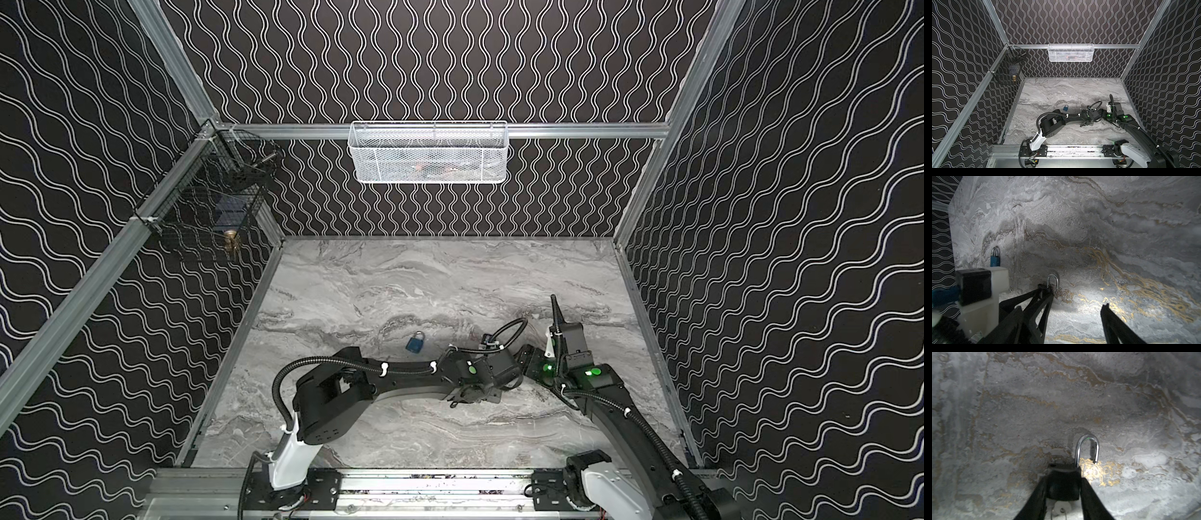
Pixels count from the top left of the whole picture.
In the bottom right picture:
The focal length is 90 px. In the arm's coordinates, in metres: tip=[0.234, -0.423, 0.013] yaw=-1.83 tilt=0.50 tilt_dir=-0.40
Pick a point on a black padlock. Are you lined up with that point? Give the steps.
Black padlock: at (1063, 483)
Where the gripper would land: (1063, 485)
Offset right in the picture ≈ -0.001 m
Offset up in the picture ≈ 0.007 m
Picture right, in the arm's axes = (cos(yaw), sin(yaw)) = (cos(-1.83), sin(-1.83)) = (-0.256, -0.967)
Picture up, in the arm's axes = (-sin(yaw), cos(yaw)) = (0.967, -0.256)
Move = offset right × picture right + offset up × picture up = -0.001 × (-0.256, -0.967) + 0.007 × (0.967, -0.256) = (0.007, -0.001) m
Target = tip + move = (0.234, -0.423) + (0.007, -0.001) = (0.241, -0.424) m
Distance to move = √(0.007² + (-0.001)²) = 0.007 m
Lined up (within 0.02 m)? 0.007 < 0.02, so yes
